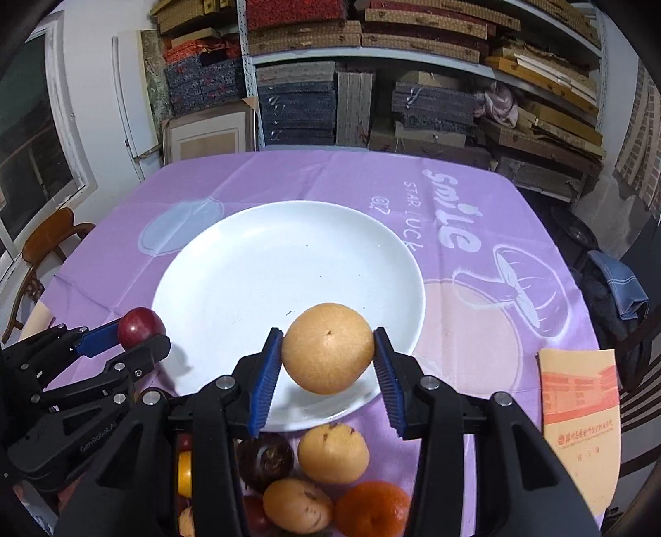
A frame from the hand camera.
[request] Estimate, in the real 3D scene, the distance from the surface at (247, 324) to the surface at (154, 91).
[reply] 1652 mm
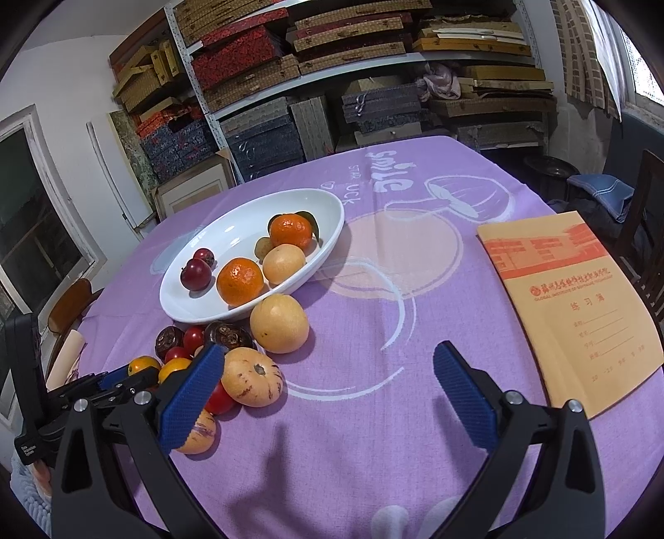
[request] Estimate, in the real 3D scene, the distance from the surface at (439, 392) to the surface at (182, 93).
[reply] 2167 mm
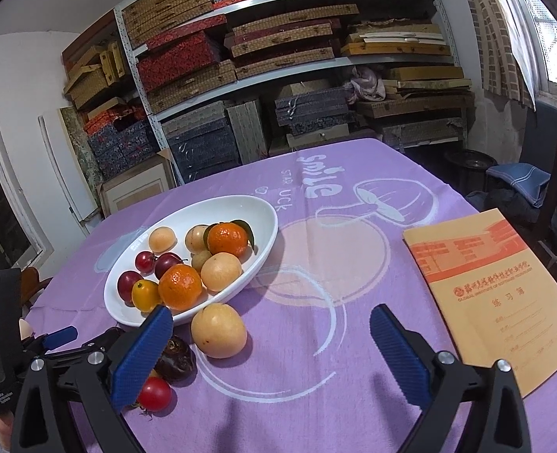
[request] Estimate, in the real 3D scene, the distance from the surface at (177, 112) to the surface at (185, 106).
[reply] 78 mm
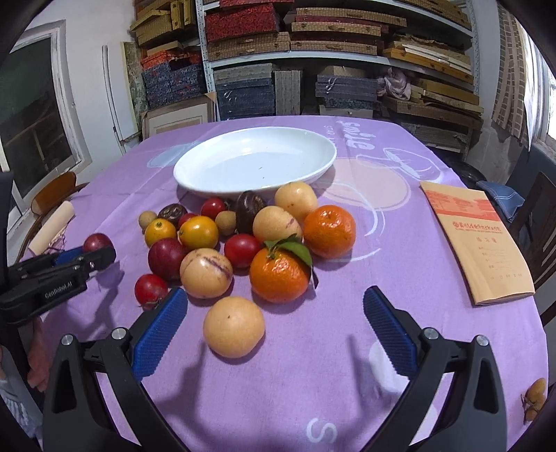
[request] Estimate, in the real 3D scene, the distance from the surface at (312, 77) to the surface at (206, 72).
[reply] 718 mm
